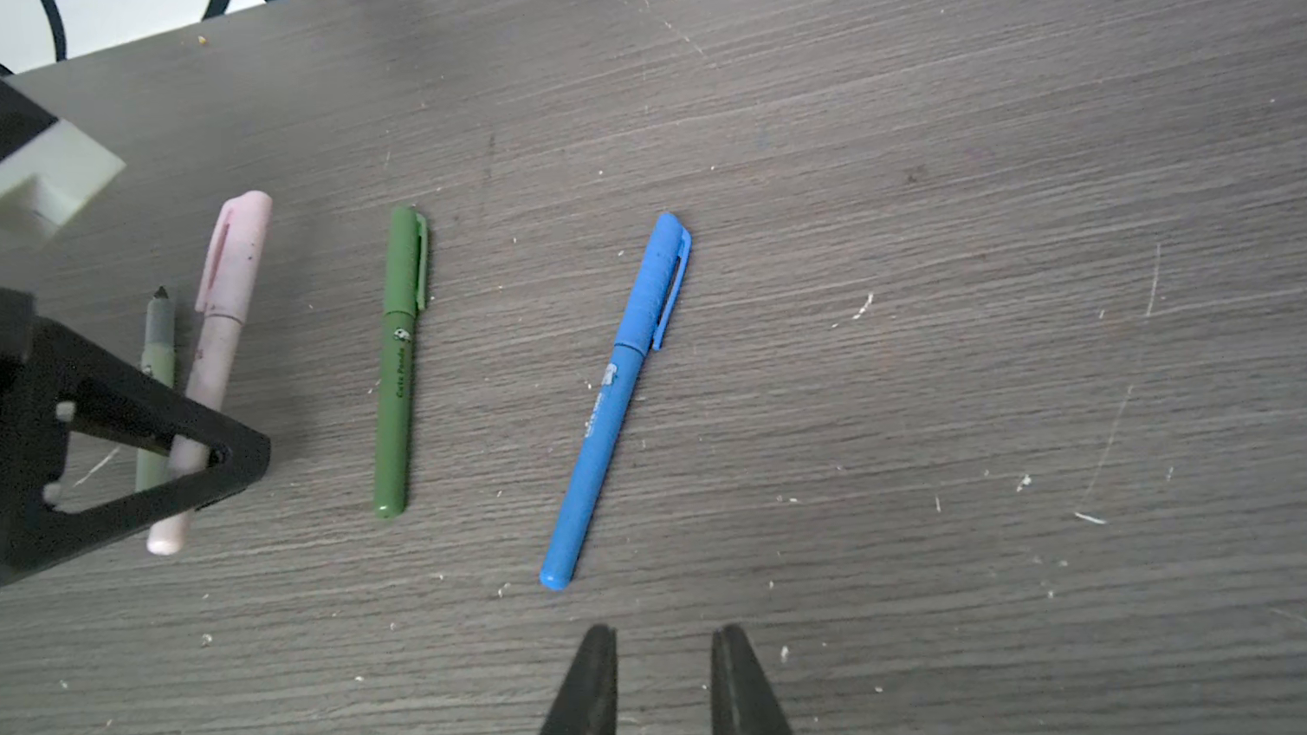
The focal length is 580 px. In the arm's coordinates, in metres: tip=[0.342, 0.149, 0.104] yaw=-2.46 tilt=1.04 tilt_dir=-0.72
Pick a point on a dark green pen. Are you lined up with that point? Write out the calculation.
Dark green pen: at (399, 363)
Where the gripper would land if lowered vertically: (748, 672)
Error right in the image ≈ -0.133 m
Error up in the image ≈ 0.107 m
Image right, in the arm's axes = (cos(yaw), sin(yaw)) = (cos(-2.46), sin(-2.46)) = (-0.777, -0.630)
Image up, in the arm's axes = (-sin(yaw), cos(yaw)) = (0.630, -0.777)
Move = error right × image right + error up × image up = -0.133 × (-0.777, -0.630) + 0.107 × (0.630, -0.777) = (0.171, 0.001) m
Target = tip + move = (0.342, 0.149) + (0.171, 0.001) = (0.513, 0.150) m
Length of the move = √(0.171² + 0.001²) = 0.171 m
Lined up (within 0.02 m)? 0.171 ≥ 0.02, so no
